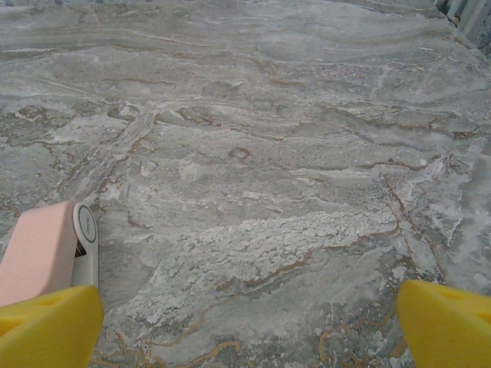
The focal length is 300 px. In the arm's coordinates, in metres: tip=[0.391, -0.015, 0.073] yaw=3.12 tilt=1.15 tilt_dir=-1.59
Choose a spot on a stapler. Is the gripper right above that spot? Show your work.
Stapler: at (51, 253)
Going straight down, the gripper lands at: (251, 341)
Offset right in the picture: about -0.083 m
Offset up in the picture: about 0.025 m
Picture right, in the arm's axes = (cos(yaw), sin(yaw)) = (cos(3.12), sin(3.12)) = (-1.000, 0.022)
Picture up, in the arm's axes = (-sin(yaw), cos(yaw)) = (-0.022, -1.000)
Move = offset right * picture right + offset up * picture up = -0.083 * (-1.000, 0.022) + 0.025 * (-0.022, -1.000) = (0.082, -0.027) m
Goal = tip + move = (0.391, -0.015) + (0.082, -0.027) = (0.473, -0.042) m
Length of the move = sqrt(0.082^2 + (-0.027)^2) = 0.086 m
Lined up (within 0.02 m)? 0.086 >= 0.02, so no
